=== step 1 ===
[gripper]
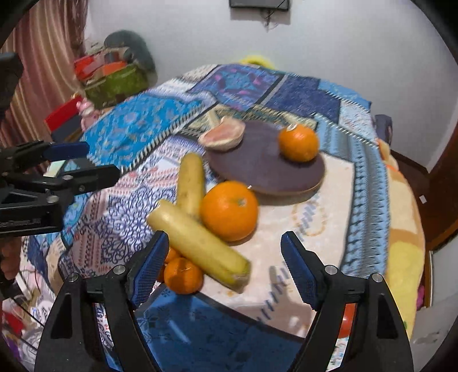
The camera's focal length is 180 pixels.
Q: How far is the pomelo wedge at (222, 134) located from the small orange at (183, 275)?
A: 204 millimeters
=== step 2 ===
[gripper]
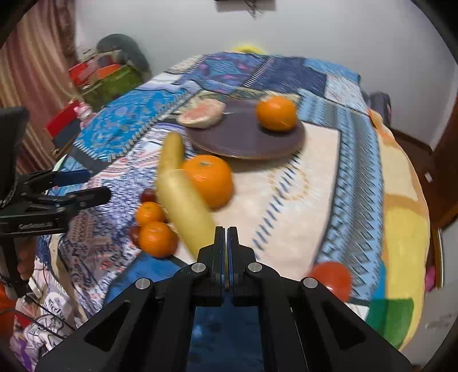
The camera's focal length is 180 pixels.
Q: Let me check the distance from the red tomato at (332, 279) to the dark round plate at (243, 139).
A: 219 millimeters
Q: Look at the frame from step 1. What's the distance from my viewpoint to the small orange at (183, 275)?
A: 142 millimeters
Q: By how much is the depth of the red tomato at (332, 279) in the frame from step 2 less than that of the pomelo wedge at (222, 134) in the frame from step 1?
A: 151 millimeters
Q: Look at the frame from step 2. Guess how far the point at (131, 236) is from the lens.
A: 171 millimeters
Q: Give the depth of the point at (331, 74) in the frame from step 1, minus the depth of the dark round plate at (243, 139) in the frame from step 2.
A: 638 millimeters
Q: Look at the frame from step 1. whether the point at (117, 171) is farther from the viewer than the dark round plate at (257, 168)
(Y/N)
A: N
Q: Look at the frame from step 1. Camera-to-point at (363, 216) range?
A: 200 millimeters
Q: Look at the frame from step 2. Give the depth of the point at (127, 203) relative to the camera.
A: 217 millimeters
